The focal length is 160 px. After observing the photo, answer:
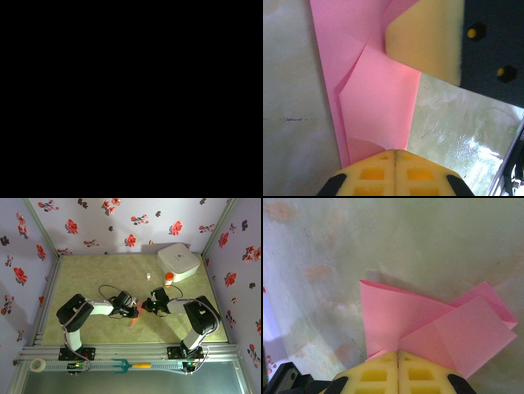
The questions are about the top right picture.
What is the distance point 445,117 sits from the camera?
0.129 metres

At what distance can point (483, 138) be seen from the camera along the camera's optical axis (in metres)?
0.186

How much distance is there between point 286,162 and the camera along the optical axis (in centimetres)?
6.1

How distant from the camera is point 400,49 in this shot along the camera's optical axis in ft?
0.235

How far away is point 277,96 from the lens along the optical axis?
0.188 feet

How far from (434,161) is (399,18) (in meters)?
0.106

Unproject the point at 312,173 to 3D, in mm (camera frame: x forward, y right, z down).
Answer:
(68, -34, 32)

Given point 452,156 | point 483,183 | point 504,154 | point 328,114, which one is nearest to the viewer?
point 328,114

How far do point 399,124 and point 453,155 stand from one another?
0.078m

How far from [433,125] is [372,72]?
66 millimetres

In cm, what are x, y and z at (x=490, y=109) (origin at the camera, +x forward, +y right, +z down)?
(19.1, 11.7, 1.5)

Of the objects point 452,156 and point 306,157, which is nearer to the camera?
point 306,157

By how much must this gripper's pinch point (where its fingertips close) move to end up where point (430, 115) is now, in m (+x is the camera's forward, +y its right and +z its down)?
(0.020, 0.025, -0.017)

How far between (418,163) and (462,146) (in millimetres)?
98

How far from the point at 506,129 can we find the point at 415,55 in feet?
0.814

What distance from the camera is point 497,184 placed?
0.794 ft

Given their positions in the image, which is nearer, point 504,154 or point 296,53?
point 296,53

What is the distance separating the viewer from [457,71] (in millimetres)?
56

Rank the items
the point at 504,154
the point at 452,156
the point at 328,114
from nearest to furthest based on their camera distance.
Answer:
the point at 328,114 → the point at 452,156 → the point at 504,154

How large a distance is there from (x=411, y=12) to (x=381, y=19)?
24mm

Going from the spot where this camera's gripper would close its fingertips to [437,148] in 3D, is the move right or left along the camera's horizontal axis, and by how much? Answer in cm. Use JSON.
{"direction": "right", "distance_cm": 3.4}

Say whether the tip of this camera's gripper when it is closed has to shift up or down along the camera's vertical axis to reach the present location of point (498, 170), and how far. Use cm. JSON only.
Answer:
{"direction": "down", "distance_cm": 7.8}

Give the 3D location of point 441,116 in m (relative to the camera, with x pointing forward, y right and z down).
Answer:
(0.125, 0.037, 0.014)

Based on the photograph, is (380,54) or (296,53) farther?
(380,54)

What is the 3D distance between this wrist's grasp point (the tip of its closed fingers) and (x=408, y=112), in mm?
23

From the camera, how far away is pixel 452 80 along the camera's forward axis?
57 mm

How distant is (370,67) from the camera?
8.0 centimetres
